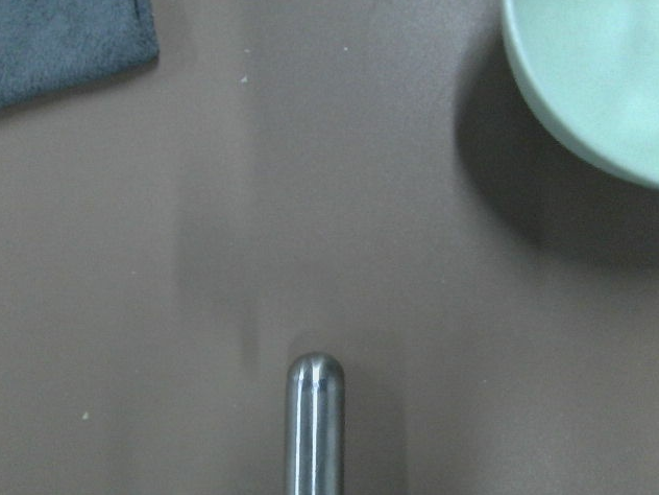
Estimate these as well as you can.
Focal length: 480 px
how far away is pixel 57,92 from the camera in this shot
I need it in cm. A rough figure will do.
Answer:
About 23 centimetres.
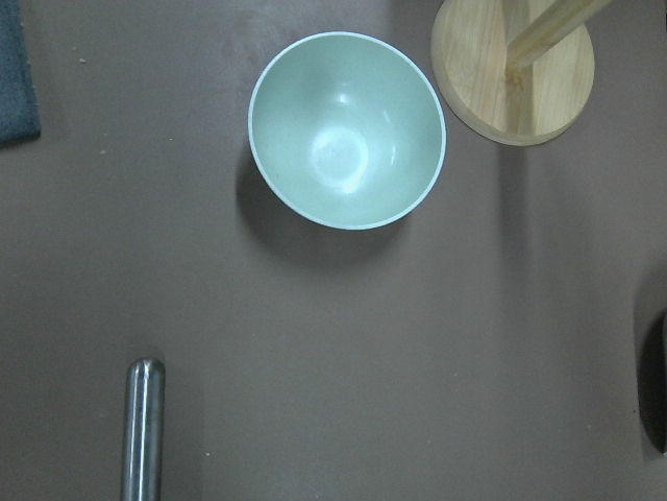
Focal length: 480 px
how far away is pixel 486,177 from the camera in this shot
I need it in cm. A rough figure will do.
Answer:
About 40 centimetres.
